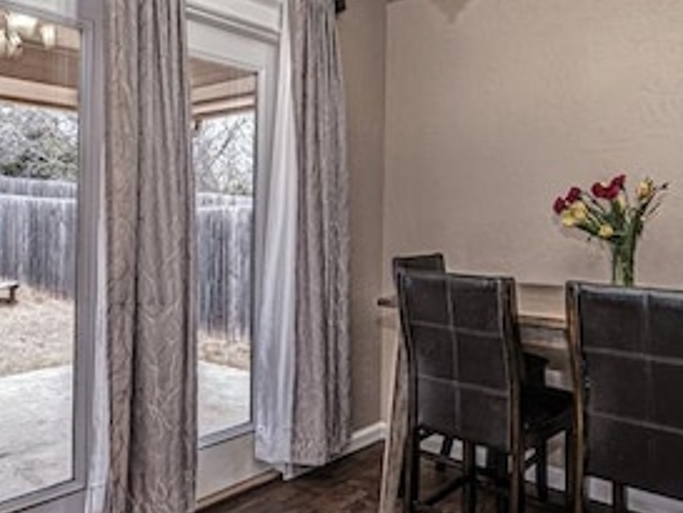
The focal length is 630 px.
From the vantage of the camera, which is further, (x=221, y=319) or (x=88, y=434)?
(x=221, y=319)

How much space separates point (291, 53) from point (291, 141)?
16.3 inches

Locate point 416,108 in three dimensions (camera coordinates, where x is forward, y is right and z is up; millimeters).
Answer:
(3571, 430, 856)

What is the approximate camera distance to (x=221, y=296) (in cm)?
301

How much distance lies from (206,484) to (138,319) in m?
0.95

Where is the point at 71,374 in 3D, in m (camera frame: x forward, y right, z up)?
(2.43, -1.02, -0.43)

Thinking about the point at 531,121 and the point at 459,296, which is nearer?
the point at 459,296

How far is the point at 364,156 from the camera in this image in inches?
141

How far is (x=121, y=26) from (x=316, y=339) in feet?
5.34

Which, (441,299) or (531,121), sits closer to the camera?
(441,299)

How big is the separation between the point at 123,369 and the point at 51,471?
0.49 m

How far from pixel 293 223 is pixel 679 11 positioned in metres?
1.95

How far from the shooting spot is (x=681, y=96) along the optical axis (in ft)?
8.89

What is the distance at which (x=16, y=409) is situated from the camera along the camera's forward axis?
231 cm

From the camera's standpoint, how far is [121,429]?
2.32 m

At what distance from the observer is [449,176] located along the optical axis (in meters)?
3.46

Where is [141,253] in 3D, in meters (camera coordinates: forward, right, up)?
(2.34, -0.74, 0.02)

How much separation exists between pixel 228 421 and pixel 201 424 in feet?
0.53

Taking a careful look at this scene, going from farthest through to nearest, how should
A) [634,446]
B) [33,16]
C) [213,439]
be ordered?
[213,439], [33,16], [634,446]

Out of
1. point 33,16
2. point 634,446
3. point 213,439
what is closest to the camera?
point 634,446

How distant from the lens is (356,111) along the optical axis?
3494 mm

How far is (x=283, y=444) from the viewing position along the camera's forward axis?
10.1 feet

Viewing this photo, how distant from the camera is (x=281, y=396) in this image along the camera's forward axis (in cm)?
306
